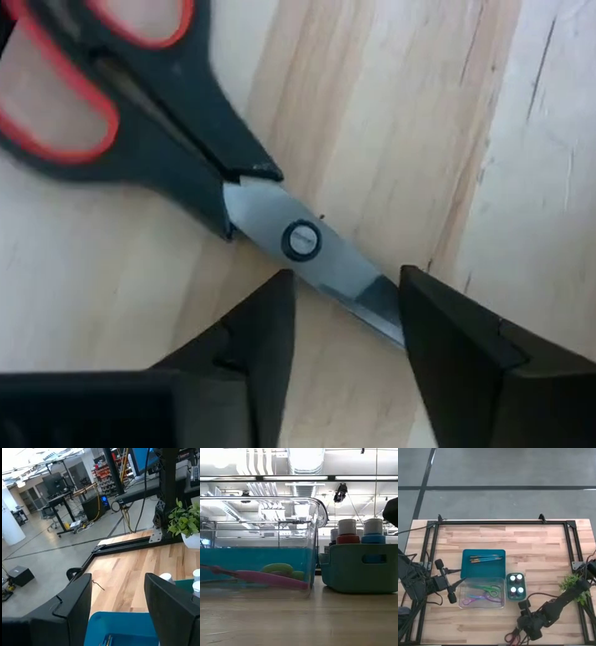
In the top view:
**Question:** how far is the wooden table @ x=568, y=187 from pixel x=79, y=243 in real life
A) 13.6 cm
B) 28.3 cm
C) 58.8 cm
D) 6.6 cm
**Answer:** A

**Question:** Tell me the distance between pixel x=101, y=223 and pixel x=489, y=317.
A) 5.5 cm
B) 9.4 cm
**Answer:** B

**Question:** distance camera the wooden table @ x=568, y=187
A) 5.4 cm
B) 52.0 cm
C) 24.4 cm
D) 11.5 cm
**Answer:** D

